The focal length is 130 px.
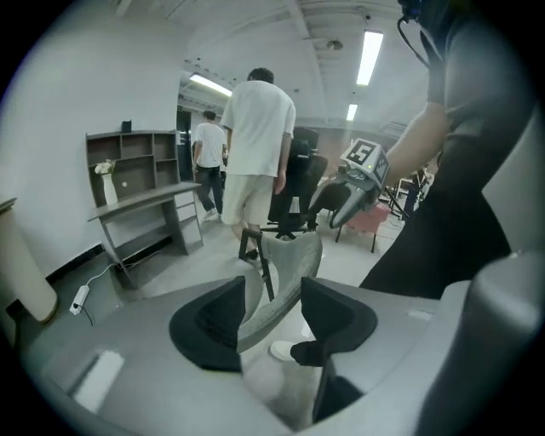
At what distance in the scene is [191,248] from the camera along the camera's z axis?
128.9cm

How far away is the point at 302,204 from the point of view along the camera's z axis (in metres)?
1.152

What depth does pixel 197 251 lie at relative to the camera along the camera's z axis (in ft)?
4.357

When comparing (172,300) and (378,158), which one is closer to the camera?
(172,300)

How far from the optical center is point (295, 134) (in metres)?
0.883

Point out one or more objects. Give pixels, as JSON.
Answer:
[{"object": "desk", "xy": [140, 200]}]

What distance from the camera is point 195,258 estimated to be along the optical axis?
1226 millimetres

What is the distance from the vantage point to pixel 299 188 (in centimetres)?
108.8

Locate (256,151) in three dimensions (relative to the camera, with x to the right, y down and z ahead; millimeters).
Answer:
(-101, -425, 772)

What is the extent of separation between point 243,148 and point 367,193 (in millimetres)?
783

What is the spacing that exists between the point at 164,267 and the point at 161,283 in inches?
7.98

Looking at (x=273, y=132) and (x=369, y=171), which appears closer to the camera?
(x=369, y=171)

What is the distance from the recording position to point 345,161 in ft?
0.841

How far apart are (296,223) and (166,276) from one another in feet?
4.504

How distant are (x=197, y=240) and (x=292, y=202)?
1.156 metres

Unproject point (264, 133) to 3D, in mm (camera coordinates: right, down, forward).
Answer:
(-51, -535, 734)

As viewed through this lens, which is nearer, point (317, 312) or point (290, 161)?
point (317, 312)

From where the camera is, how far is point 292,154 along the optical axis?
0.944m
